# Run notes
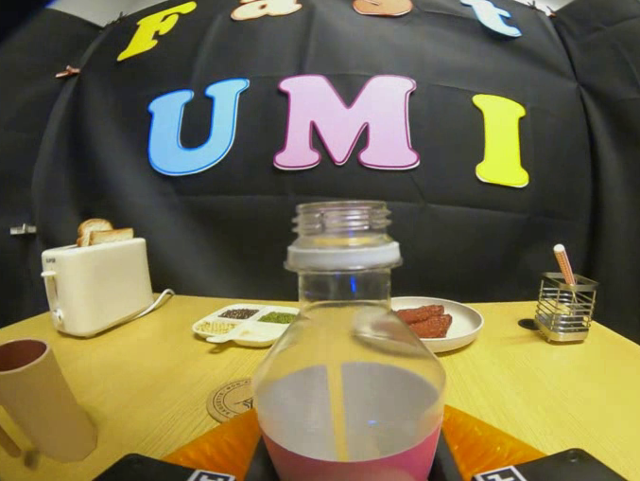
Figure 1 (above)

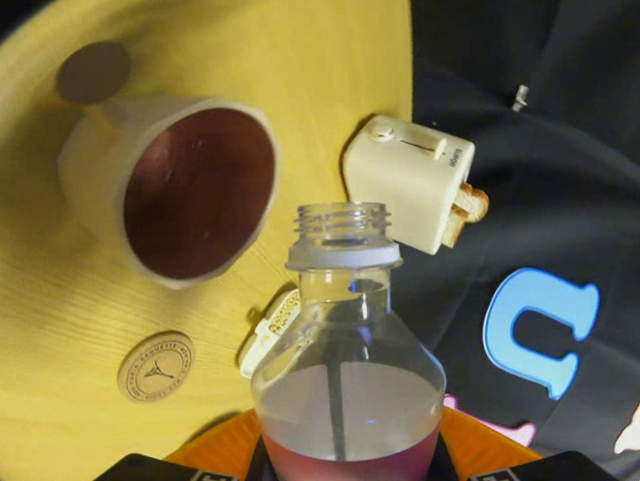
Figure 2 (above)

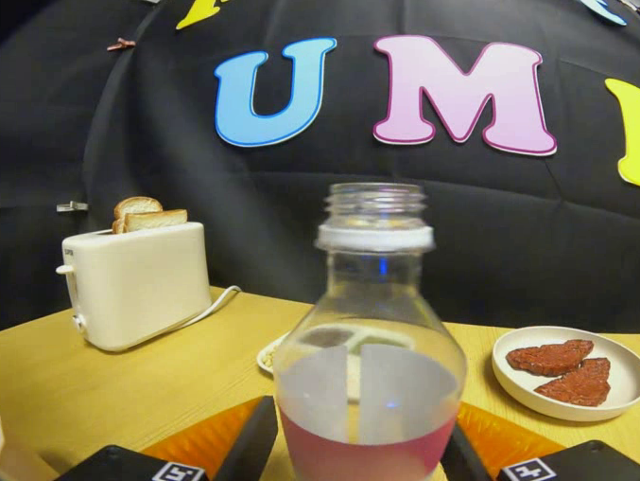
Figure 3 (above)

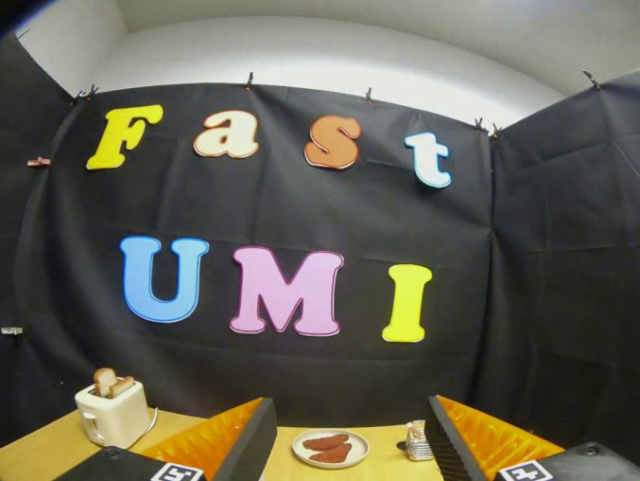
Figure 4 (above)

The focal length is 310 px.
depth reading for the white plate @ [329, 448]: 0.61 m
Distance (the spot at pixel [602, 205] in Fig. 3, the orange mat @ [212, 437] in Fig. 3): 0.65 m
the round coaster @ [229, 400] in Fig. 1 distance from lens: 0.22 m
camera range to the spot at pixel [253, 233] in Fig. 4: 0.96 m
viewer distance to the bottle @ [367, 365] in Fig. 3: 0.08 m
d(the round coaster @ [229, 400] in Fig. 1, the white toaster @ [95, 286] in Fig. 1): 0.36 m
